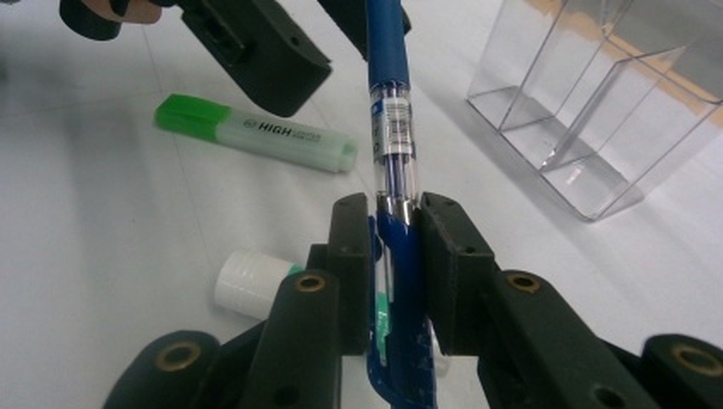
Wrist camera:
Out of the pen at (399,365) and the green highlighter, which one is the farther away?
The green highlighter is more distant.
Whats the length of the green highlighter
Estimated 118 millimeters.
